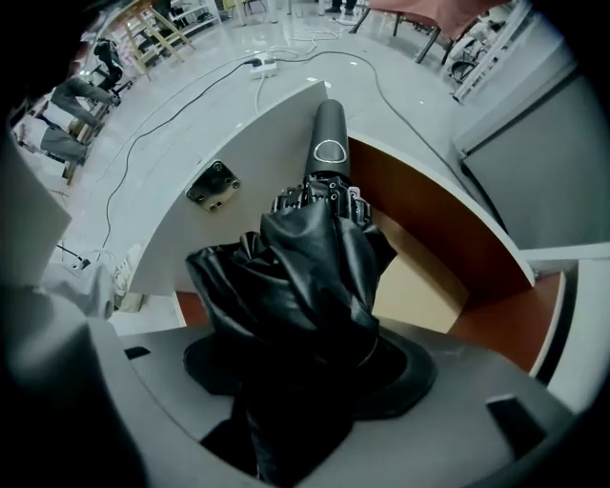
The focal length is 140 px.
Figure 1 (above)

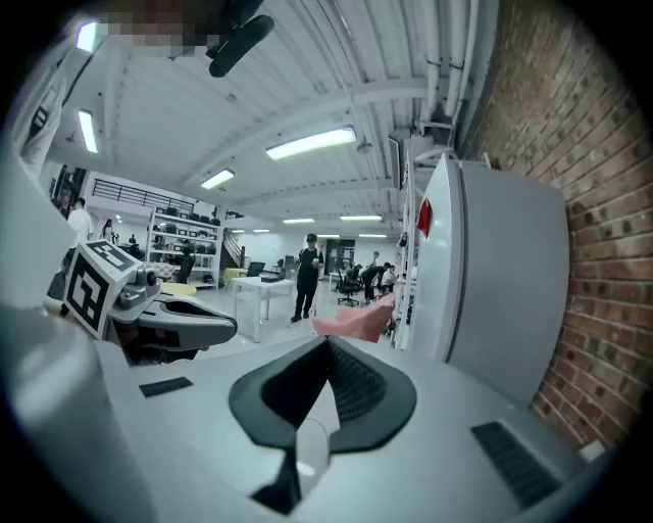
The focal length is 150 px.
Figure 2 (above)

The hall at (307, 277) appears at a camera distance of 265.9cm.
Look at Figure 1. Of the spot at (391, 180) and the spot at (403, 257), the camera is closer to the spot at (391, 180).
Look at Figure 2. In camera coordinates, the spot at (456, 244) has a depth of 35.7cm.
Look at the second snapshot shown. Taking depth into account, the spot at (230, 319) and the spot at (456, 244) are 52.8cm apart.
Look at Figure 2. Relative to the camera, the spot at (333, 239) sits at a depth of 471.4cm.
